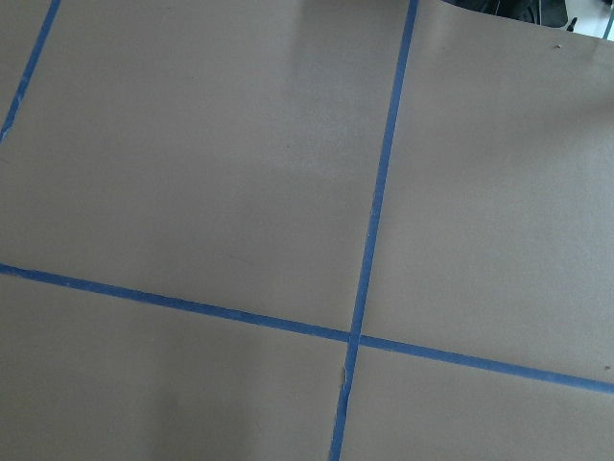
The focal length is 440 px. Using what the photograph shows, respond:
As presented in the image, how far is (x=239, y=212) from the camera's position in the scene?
462mm

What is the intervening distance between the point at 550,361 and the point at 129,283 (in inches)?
16.90

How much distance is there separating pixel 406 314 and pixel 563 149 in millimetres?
263

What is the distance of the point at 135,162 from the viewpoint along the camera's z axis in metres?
0.467

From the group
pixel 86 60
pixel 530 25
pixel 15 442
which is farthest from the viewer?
pixel 530 25

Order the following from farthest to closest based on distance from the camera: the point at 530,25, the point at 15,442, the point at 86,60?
1. the point at 530,25
2. the point at 86,60
3. the point at 15,442

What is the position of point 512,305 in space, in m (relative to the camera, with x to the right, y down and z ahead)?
(0.211, 0.079, 0.457)

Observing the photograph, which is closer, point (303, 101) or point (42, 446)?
point (42, 446)

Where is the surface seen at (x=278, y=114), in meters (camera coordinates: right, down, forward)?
(-0.032, -0.126, 0.488)

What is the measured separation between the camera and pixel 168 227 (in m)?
0.454

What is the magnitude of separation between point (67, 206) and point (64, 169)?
0.131ft

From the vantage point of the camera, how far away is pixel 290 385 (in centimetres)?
42.8

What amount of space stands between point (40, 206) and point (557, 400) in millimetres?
555

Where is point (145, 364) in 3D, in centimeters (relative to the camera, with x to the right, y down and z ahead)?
(-15.6, 13.0, 42.5)

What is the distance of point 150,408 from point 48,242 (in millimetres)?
193

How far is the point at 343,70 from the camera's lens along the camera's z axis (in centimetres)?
50.4

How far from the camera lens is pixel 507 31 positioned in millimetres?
528

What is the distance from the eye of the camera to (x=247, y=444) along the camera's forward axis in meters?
0.415

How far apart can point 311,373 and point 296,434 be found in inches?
2.25

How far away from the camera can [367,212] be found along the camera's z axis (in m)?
0.470

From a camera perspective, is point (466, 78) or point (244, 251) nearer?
point (244, 251)

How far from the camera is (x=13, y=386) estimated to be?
16.28 inches

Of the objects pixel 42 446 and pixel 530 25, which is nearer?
pixel 42 446
